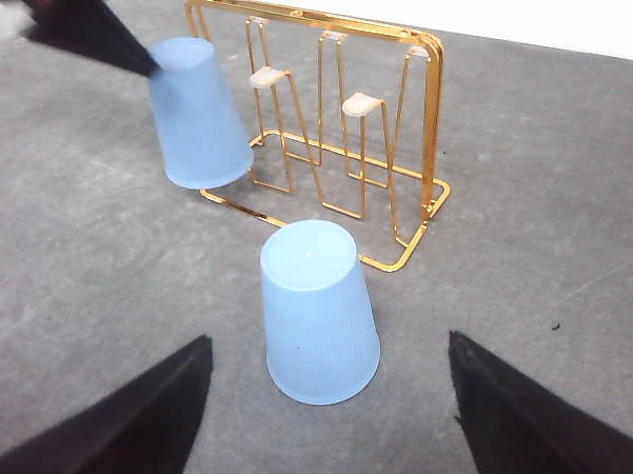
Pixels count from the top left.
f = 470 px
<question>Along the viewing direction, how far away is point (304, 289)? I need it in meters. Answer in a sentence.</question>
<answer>Seen from the camera, point (304, 289) lies at a depth of 0.254 meters.</answer>
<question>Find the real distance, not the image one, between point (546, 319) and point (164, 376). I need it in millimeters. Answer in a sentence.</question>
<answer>From point (546, 319) to point (164, 376) it is 319 millimeters.</answer>
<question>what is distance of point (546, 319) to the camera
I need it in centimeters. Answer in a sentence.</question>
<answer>In this image, the depth of point (546, 319) is roughly 34.7 centimeters.</answer>
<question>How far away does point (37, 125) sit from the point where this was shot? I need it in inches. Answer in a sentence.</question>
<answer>Along the camera's viewing axis, point (37, 125) is 24.0 inches out.</answer>
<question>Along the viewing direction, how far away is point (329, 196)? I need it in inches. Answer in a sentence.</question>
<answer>The distance between the lens and point (329, 196) is 18.3 inches.</answer>
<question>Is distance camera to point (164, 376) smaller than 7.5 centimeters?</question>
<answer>no</answer>
